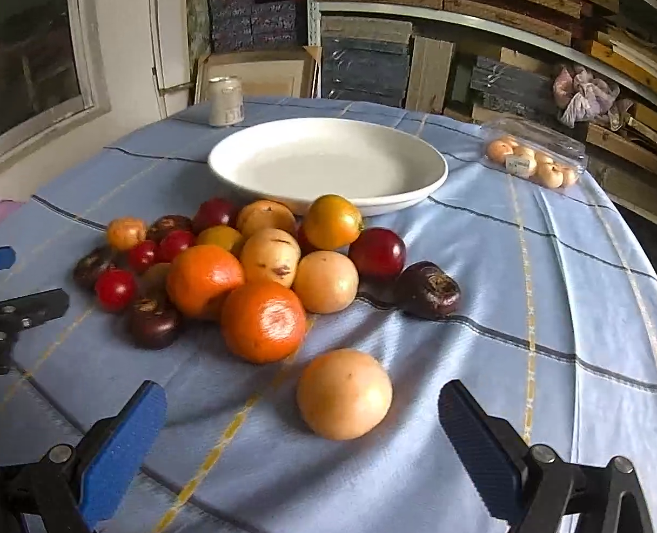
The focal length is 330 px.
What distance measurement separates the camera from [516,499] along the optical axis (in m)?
0.054

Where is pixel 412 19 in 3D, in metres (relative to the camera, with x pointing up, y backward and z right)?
(1.045, -1.078, 0.374)

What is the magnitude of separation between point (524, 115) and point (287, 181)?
124.2 cm

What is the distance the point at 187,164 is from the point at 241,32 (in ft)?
4.734

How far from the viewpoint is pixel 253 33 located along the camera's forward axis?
133.3cm

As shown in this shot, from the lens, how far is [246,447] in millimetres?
140

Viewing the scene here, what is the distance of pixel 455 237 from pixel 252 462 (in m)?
0.247

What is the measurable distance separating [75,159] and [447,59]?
5.142ft

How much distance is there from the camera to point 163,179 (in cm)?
36.8

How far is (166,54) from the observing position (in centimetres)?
123.5

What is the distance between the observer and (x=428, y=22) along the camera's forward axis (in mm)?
1078

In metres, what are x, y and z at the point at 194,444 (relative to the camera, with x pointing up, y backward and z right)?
(-0.088, -0.137, -0.065)

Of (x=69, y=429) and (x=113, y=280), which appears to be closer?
(x=69, y=429)

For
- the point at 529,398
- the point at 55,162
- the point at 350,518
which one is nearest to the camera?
the point at 350,518

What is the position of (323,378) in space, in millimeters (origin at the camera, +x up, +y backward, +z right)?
(-52, -147, -2)

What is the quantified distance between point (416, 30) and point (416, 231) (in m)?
1.319

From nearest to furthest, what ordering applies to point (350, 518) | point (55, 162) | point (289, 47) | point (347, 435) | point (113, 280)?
point (350, 518), point (347, 435), point (113, 280), point (55, 162), point (289, 47)

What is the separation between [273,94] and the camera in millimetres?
1339

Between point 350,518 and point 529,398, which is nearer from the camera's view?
point 350,518

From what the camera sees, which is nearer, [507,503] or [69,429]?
[507,503]

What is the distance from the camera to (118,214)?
30.6 cm

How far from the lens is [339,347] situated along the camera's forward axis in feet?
0.628

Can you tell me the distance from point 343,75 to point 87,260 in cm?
140.3
